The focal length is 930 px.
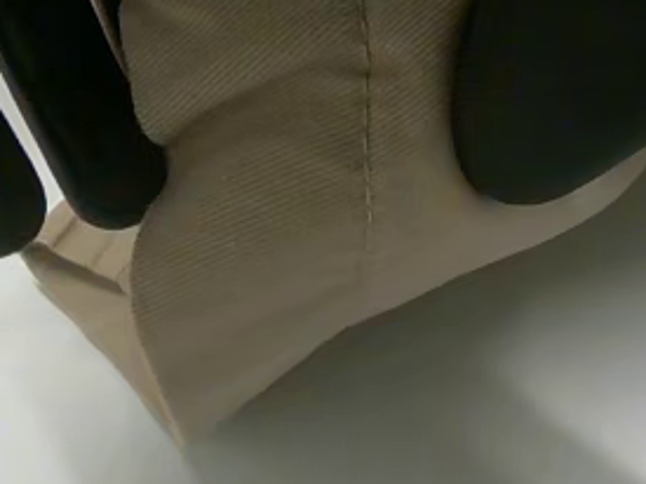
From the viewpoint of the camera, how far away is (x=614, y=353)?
0.199 m

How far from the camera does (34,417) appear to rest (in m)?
0.263

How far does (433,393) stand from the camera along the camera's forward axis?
8.28 inches

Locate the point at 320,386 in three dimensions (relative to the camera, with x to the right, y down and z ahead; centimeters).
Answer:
(-0.1, 3.5, 22.6)

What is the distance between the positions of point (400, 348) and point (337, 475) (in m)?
0.035

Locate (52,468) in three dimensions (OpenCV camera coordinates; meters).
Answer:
(-0.073, 0.062, 0.244)

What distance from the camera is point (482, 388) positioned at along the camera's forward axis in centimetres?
20.6

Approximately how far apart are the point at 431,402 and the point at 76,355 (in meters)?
0.120

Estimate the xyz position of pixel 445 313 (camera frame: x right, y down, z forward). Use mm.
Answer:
(29, 17, 226)

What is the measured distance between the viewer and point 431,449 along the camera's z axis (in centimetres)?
20.0

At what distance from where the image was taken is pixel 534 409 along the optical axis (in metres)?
0.197

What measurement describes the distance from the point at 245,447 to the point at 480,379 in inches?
2.29

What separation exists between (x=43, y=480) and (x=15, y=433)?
0.081ft

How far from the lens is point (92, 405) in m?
0.257

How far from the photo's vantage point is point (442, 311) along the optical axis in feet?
0.742

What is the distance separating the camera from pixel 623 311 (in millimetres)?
205
